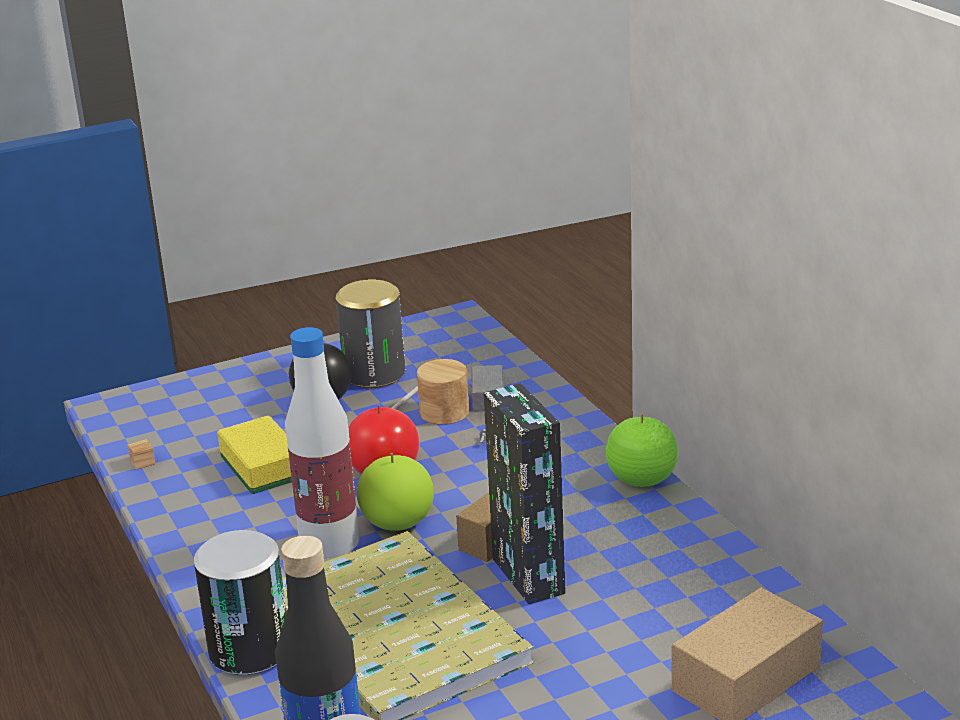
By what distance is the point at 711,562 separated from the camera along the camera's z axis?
1.560 metres

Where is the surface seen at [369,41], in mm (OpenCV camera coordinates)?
(-263, -759, 3875)

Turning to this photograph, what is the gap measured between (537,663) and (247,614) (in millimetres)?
258

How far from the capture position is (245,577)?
4.567 feet

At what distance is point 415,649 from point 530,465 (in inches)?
7.53

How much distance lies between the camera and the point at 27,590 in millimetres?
2912

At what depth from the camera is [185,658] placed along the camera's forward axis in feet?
8.900

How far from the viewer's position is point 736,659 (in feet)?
4.420

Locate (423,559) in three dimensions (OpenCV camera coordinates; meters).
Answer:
(-0.054, 0.191, 1.557)

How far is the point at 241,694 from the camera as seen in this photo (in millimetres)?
1419

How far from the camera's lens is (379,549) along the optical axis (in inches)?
62.04

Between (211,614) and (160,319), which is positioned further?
(160,319)

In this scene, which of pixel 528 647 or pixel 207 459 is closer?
pixel 528 647

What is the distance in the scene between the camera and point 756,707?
1.362 meters

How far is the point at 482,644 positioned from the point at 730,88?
2.548ft

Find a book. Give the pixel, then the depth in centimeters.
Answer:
[416, 629], 145.9 centimeters

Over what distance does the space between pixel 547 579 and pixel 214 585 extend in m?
0.312

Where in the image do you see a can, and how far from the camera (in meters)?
(371, 332), 1.871 meters

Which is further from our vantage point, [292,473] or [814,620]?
[292,473]
